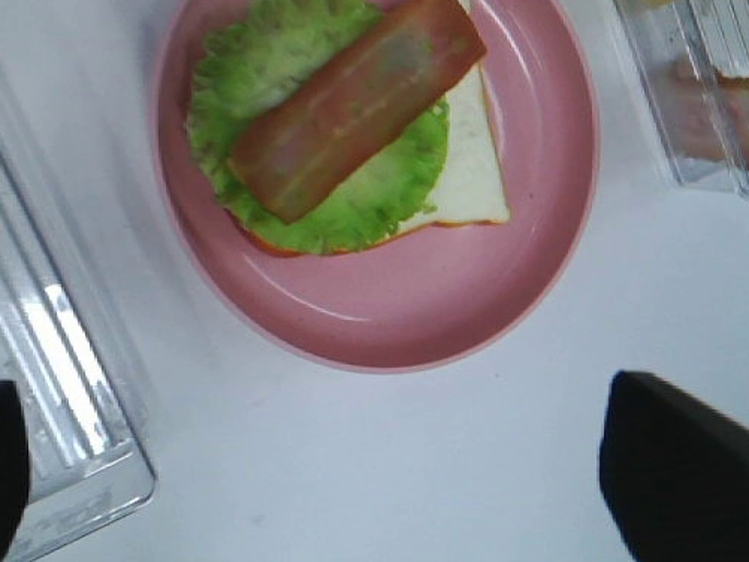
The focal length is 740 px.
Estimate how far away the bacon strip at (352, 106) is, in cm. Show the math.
Actual size ≈ 12.6 cm
Edge pixels: (251, 191), (466, 12)
Apparent size = sqrt((466 - 251)^2 + (191 - 12)^2) = 280 px
Depth = focal length * actual size / apparent size = 740 * 12.6 / 280 = 33.3 cm
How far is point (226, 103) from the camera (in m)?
0.313
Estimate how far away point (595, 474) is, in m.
0.392
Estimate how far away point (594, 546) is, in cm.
39.2
